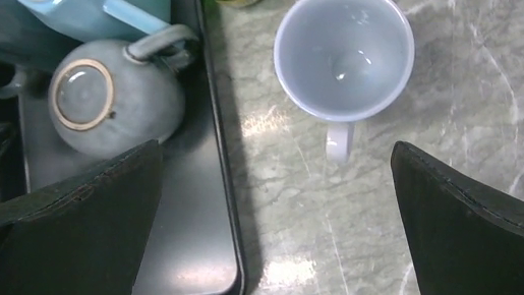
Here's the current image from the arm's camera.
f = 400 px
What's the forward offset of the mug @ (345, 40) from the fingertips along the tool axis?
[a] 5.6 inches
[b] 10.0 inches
a
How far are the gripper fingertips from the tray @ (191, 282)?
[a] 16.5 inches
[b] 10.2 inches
b
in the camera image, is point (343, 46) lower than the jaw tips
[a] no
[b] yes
a
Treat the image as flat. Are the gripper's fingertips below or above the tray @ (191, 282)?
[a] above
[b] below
a
